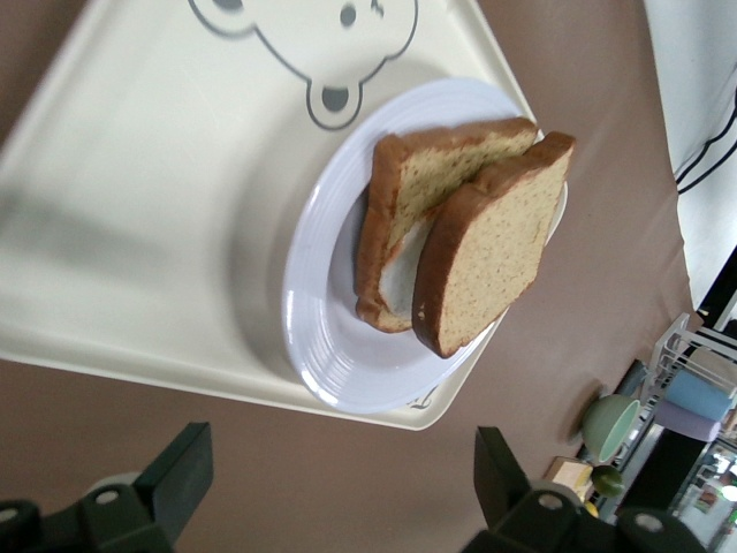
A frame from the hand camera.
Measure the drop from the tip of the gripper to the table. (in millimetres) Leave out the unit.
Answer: 113
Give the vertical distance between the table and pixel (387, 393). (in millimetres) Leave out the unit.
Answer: 16
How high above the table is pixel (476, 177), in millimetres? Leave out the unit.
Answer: 47
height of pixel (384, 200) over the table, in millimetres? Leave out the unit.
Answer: 37
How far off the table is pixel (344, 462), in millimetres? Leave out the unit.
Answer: 0
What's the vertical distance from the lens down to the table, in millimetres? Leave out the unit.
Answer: 206
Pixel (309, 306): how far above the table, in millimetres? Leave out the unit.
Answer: 25
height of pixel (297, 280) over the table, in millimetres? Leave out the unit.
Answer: 29
